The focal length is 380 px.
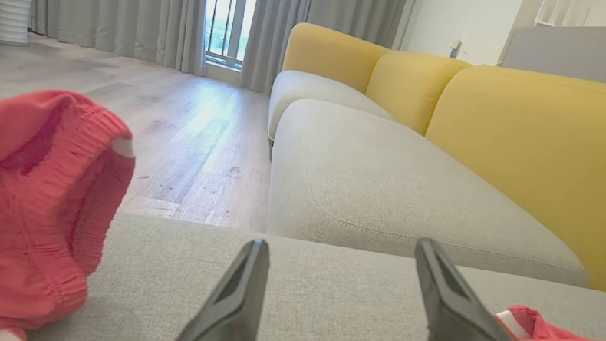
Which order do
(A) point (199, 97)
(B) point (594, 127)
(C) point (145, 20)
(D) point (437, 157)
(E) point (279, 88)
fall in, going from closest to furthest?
(B) point (594, 127)
(D) point (437, 157)
(E) point (279, 88)
(A) point (199, 97)
(C) point (145, 20)

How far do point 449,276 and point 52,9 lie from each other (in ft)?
12.990

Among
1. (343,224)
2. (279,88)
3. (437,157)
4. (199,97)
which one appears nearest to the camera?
(343,224)

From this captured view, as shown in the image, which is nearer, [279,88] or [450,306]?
[450,306]

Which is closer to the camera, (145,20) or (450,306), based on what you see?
(450,306)

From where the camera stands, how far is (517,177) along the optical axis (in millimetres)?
948

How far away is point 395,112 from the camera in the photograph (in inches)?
78.37

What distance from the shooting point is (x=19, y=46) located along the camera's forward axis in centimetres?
271.7

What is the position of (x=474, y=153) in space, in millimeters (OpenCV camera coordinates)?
(558, -56, 1189)

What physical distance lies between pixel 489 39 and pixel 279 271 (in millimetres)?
1949

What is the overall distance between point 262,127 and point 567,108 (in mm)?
1747

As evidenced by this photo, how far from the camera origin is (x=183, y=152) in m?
1.610

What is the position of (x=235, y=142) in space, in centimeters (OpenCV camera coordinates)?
(-32.5, -13.3, 192.7)

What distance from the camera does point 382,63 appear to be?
2.515 m

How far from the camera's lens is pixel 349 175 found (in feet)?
2.218

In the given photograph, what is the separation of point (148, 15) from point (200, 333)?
3.732 metres

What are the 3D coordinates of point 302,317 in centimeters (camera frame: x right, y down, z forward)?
(0.0, 10.0, 24.7)

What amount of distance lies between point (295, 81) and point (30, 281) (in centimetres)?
194.5

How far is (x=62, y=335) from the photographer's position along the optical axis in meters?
0.196

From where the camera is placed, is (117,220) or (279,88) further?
(279,88)

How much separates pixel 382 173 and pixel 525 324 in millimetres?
487

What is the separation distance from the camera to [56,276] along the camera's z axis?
0.621ft

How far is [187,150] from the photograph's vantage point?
163.7 cm
